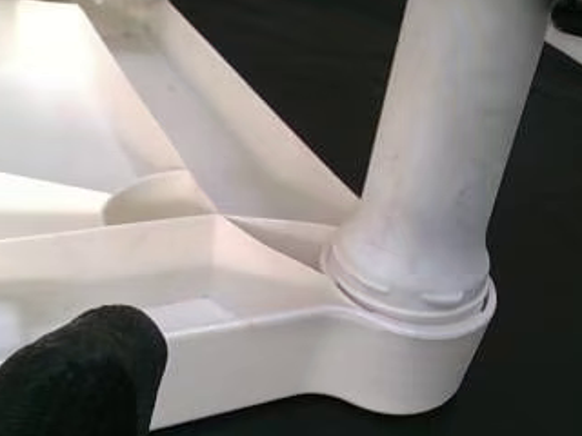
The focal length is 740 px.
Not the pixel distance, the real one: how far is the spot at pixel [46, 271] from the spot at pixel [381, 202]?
9.3 cm
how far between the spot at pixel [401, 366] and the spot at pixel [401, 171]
6.2 cm
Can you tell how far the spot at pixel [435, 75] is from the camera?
18.5 cm
